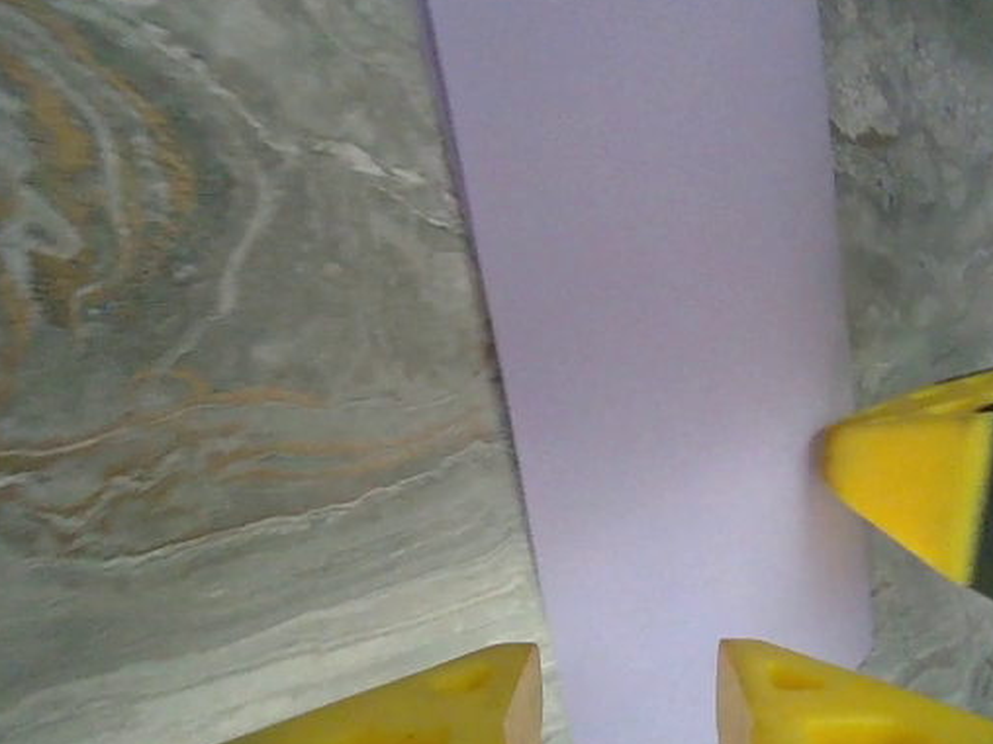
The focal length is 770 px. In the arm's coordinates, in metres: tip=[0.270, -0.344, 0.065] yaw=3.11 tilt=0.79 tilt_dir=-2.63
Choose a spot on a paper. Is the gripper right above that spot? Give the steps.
Paper: at (633, 65)
Going straight down, the gripper lands at: (437, 584)
Error right in the image ≈ 0.041 m
Error up in the image ≈ 0.093 m
Image right, in the arm's axes = (cos(yaw), sin(yaw)) = (cos(3.11), sin(3.11)) = (-1.000, 0.032)
Image up, in the arm's axes = (-sin(yaw), cos(yaw)) = (-0.032, -1.000)
Move = error right × image right + error up × image up = 0.041 × (-1.000, 0.032) + 0.093 × (-0.032, -1.000) = (-0.044, -0.092) m
Goal = tip + move = (0.270, -0.344) + (-0.044, -0.092) = (0.226, -0.436) m
Length of the move = √((-0.044)² + (-0.092)²) = 0.102 m
Lined up (within 0.02 m)? 0.102 ≥ 0.02, so no
